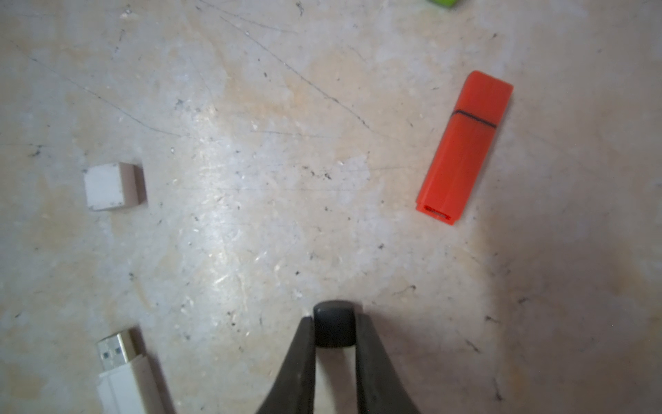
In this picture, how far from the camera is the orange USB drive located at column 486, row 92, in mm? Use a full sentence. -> The orange USB drive located at column 486, row 92 sits 90 millimetres from the camera.
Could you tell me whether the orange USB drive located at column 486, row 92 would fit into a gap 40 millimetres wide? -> Yes
